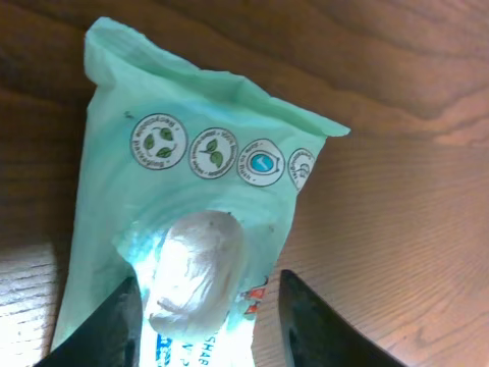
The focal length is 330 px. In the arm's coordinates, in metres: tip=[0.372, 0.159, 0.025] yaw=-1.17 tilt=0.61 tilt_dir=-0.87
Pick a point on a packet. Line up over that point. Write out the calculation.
Packet: pixel (200, 146)
Spot straight below the gripper: (196, 300)
Offset right in the picture ≈ 0.003 m
Offset up in the picture ≈ 0.045 m
Picture right, in the arm's axes = (cos(yaw), sin(yaw)) = (cos(-1.17), sin(-1.17)) = (0.390, -0.921)
Picture up, in the arm's axes = (-sin(yaw), cos(yaw)) = (0.921, 0.390)
Move = offset right · picture right + offset up · picture up = 0.003 · (0.390, -0.921) + 0.045 · (0.921, 0.390) = (0.043, 0.015) m
Target = tip + move = (0.372, 0.159) + (0.043, 0.015) = (0.415, 0.174) m
Length of the move = √(0.043² + 0.015²) = 0.046 m
Lined up before the move (within 0.02 m)? 0.046 ≥ 0.02, so no
